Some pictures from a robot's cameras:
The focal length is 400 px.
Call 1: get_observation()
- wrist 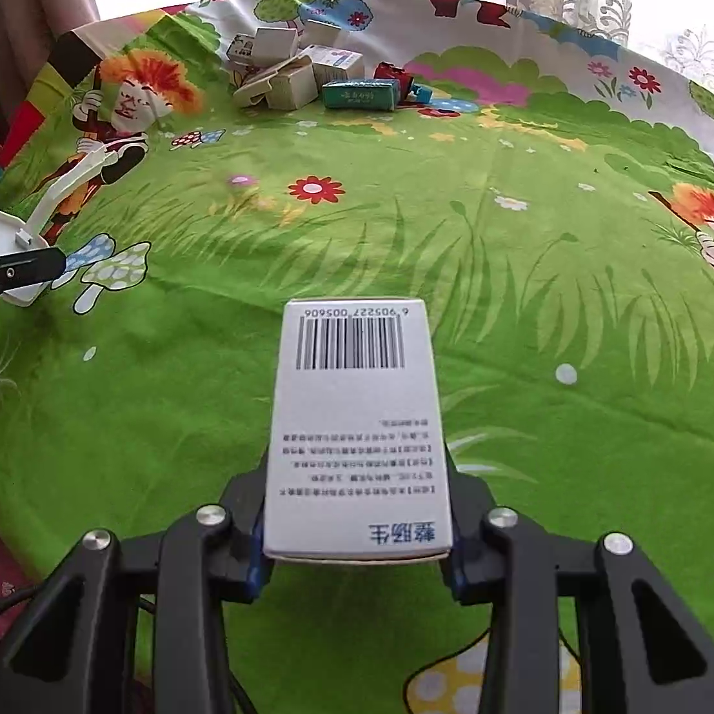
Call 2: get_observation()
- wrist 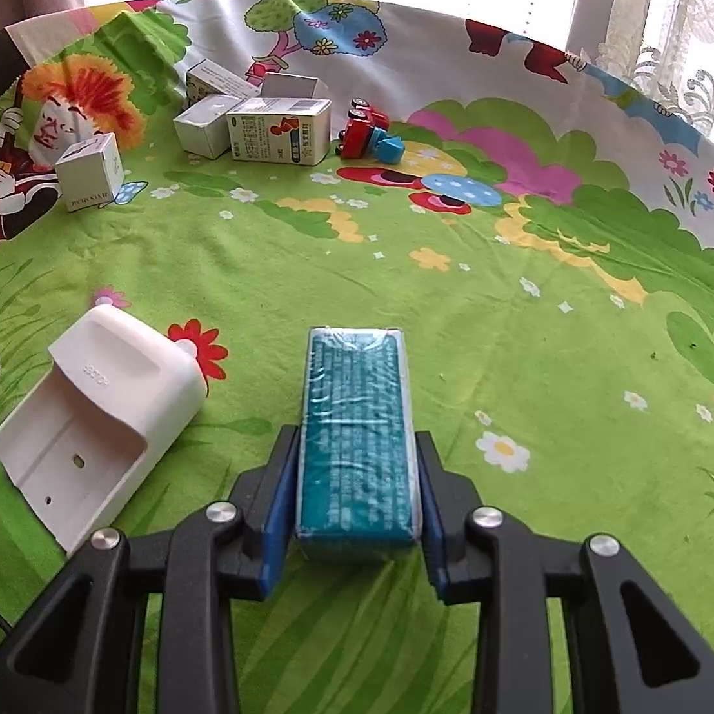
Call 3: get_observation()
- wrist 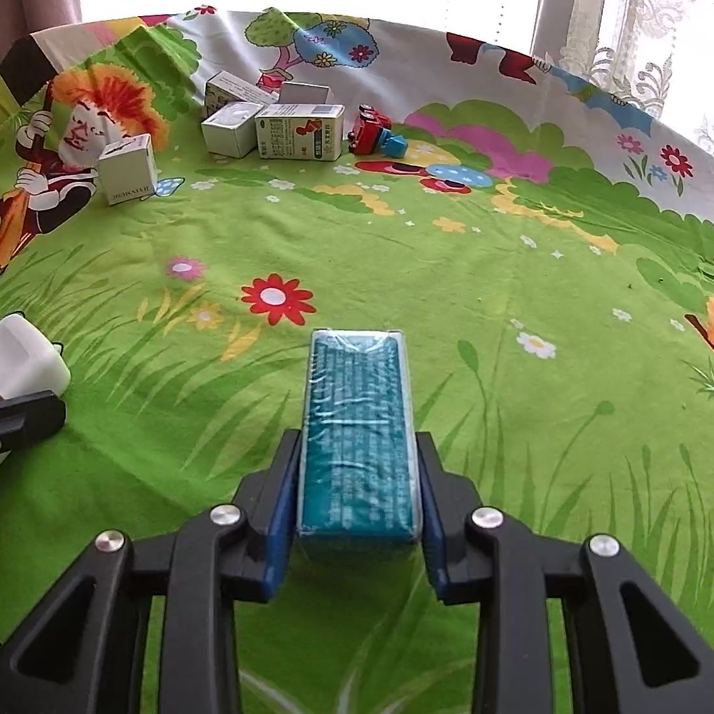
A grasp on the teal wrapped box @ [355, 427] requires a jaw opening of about 3.0 cm.
